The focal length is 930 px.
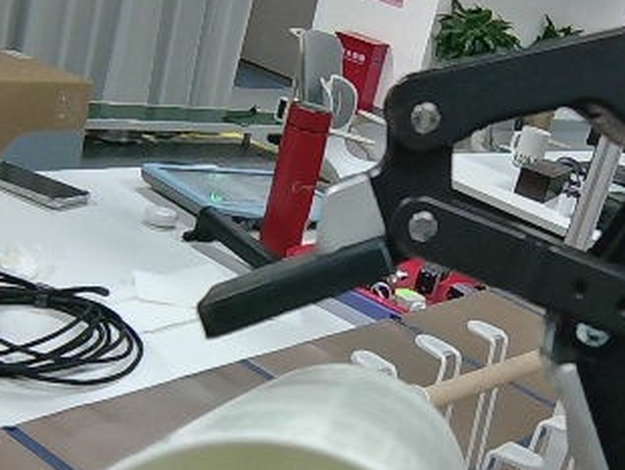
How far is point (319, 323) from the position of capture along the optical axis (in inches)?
46.55

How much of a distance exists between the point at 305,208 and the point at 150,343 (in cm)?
40.1

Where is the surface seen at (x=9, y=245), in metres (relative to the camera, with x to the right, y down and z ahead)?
(-0.365, 0.014, 1.193)

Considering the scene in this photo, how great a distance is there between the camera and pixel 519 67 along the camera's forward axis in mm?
168

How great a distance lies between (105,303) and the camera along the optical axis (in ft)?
3.608

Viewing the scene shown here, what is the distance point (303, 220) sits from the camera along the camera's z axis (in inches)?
53.98

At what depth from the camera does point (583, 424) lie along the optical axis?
17.5cm

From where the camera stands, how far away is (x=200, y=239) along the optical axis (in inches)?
53.71

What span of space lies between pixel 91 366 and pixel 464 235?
32.79 inches

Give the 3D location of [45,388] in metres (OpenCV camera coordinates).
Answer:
(-0.246, 0.143, 0.899)

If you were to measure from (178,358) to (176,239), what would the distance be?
36.4 centimetres

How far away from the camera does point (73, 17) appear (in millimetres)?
4148

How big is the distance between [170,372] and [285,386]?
0.807 metres

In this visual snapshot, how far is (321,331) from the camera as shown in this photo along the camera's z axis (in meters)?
1.162

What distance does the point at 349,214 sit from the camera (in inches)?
6.87

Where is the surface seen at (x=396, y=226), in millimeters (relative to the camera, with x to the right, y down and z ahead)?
(15, -1, 170)

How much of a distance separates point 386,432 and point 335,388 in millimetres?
28
